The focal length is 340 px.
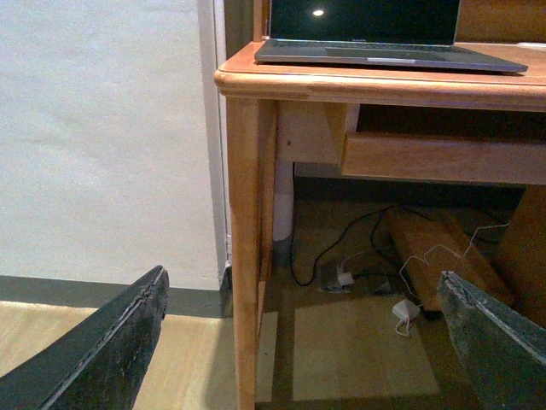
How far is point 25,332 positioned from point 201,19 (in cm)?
91.3

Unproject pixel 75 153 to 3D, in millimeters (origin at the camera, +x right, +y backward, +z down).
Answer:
(-427, -732, -122)

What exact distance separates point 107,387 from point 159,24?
2.179 ft

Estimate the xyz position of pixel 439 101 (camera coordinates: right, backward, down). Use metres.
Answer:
(0.170, -0.345, -0.111)

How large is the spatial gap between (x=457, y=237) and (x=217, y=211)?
33.97 inches

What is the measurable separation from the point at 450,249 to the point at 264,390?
2.437 ft

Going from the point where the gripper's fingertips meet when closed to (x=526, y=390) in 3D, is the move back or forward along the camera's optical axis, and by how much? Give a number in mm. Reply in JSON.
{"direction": "back", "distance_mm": 30}

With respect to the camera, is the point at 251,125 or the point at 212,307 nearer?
the point at 251,125

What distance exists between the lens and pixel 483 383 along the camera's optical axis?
0.273 ft

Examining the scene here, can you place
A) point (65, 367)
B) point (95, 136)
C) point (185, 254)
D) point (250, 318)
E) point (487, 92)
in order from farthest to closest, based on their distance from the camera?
point (185, 254) → point (95, 136) → point (250, 318) → point (487, 92) → point (65, 367)

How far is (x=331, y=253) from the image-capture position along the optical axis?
122.3 cm

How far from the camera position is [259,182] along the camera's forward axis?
0.462 metres

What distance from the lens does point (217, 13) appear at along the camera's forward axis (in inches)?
26.25

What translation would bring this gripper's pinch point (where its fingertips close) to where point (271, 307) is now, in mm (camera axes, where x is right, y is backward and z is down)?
(-11, -900, 267)

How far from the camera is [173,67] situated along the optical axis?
636mm

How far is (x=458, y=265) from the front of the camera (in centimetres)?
103.7

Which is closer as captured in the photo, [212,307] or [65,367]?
[65,367]

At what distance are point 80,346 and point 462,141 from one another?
0.376 metres

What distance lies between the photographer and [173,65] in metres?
0.634

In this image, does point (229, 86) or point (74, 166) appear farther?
point (74, 166)

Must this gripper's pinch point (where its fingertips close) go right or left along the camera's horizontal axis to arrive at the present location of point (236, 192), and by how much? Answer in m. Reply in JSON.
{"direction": "left", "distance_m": 0.055}

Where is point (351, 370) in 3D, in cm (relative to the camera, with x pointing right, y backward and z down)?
(19.4, -83.9, 39.7)

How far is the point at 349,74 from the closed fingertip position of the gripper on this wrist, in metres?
0.303

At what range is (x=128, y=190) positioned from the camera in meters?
0.775

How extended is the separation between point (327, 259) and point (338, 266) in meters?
0.051

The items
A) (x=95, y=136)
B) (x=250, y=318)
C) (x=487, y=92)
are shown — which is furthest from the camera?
(x=95, y=136)

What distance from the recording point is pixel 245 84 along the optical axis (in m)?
0.345
